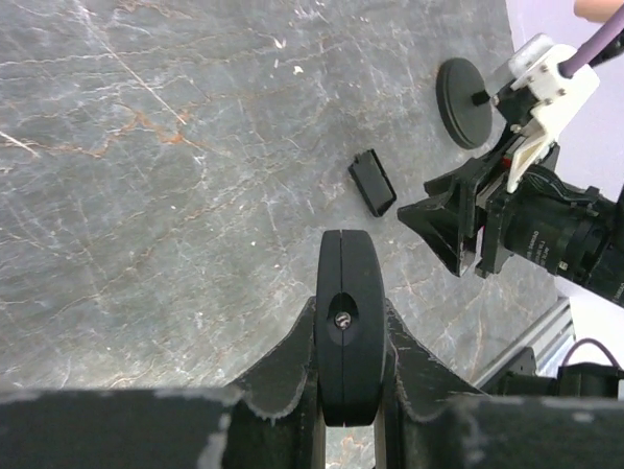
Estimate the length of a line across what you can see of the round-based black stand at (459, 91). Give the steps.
Real size ≈ 11.1 cm
Opposite edges: (450, 60), (477, 147)
Size in pixels = √((477 − 450)² + (147 − 60)²) = 91 px
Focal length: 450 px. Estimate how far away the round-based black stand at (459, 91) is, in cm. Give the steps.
Depth = focal length × real size ÷ size in pixels = 450 × 11.1 ÷ 91 = 54.9 cm
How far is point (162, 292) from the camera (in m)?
0.275
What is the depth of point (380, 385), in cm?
8.5
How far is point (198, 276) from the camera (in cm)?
29.4
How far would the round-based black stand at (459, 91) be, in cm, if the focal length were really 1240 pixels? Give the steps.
Depth = focal length × real size ÷ size in pixels = 1240 × 11.1 ÷ 91 = 151.3 cm
